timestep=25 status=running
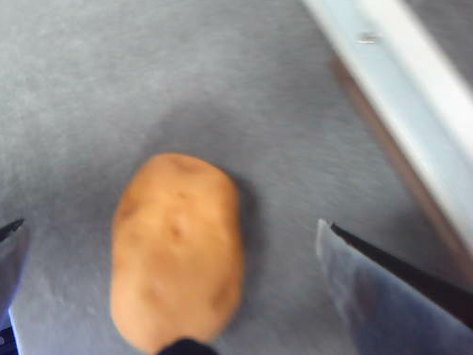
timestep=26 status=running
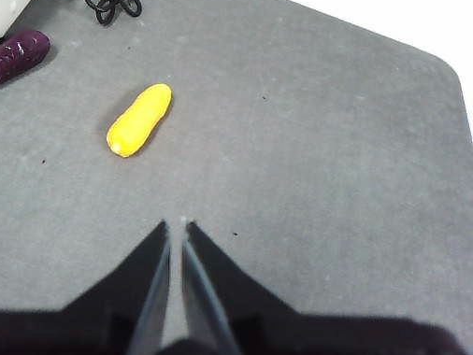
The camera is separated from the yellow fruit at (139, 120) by 52.1 cm.
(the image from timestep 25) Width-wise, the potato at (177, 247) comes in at 5.9 cm.
